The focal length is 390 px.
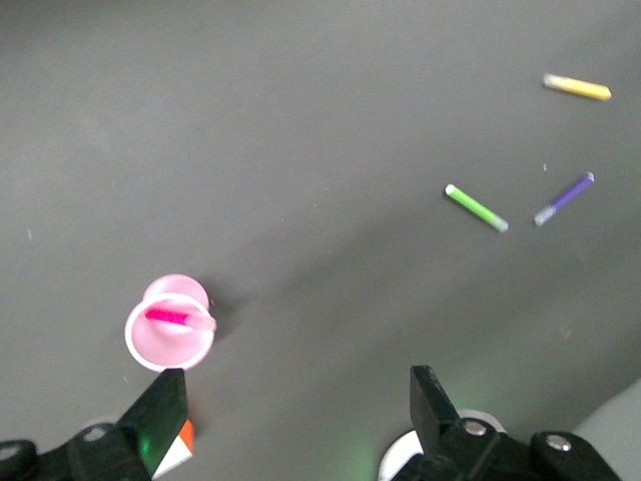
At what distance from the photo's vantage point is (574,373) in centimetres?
75.1

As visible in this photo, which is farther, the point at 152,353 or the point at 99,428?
the point at 152,353

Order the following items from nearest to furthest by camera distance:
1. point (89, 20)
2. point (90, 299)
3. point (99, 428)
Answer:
point (99, 428), point (89, 20), point (90, 299)

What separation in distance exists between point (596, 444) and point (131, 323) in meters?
0.931

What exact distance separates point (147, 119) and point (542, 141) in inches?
23.58

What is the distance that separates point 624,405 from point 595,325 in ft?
0.718

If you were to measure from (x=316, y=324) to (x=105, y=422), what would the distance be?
311 millimetres

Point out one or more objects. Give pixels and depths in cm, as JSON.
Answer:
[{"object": "pink cup", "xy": [165, 352], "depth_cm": 45.8}]

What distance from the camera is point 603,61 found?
2.118 ft

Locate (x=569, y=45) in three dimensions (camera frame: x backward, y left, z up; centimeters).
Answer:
(-62.3, -39.8, 32.2)

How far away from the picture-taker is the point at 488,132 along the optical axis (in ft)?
1.985

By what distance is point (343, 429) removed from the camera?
2.041 feet

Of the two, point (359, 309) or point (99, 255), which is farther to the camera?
point (359, 309)

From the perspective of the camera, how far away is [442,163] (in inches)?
23.28

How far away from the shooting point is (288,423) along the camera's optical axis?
59.2 cm

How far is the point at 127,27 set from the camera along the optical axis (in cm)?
44.6

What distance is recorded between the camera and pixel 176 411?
143 millimetres

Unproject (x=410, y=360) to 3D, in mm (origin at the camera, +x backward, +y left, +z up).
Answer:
(-636, -142, -189)
